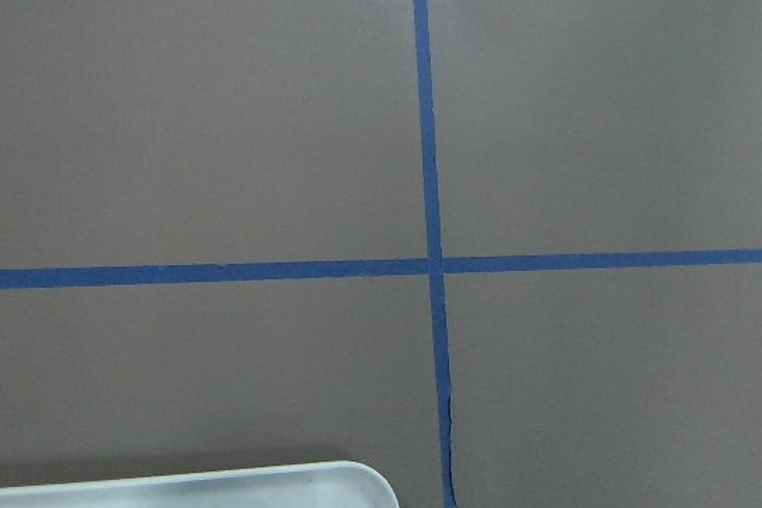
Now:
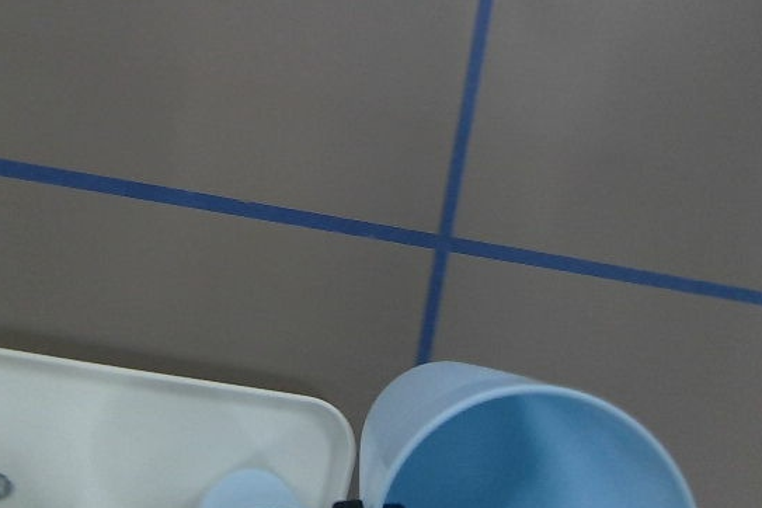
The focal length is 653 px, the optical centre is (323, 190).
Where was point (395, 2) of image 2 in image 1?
[335, 32]
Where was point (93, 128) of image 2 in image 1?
[44, 221]
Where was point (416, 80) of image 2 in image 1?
[372, 106]
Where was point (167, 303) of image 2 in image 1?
[162, 395]
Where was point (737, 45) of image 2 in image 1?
[662, 18]
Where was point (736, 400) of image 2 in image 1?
[746, 360]
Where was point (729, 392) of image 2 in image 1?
[738, 353]
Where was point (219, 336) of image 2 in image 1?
[226, 417]
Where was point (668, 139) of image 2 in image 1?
[623, 118]
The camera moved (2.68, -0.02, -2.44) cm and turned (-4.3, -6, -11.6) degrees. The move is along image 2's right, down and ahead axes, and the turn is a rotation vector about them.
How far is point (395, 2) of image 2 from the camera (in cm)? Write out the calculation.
In image 1: (335, 32)
Lens distortion: small
Without the rotation = (335, 32) rotated by (4.3, 6, 11.6) degrees = (442, -10)
Disparity in x = 442 - 395 = 47 px
Pixels from centre = 442 - 323 = 119 px
Depth = (focal length × move right - pixels from centre × move ahead) / disparity = (653 × 2.68 - 119 × (-2.44)) / 47 = (1750.04 - (-290.36)) / 47 = 2040.4 / 47 = 43.4 cm
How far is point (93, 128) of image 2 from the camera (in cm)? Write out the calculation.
In image 1: (44, 221)
Lens distortion: small
Without the rotation = (44, 221) rotated by (4.3, 6, 11.6) degrees = (125, 124)
Disparity in x = 125 - 93 = 32 px
Pixels from centre = 125 - 323 = -198 px
Depth = (focal length × move right - pixels from centre × move ahead) / disparity = (653 × 2.68 - (-198) × (-2.44)) / 32 = (1750.04 - 483.12) / 32 = 1266.92 / 32 = 39.6 cm
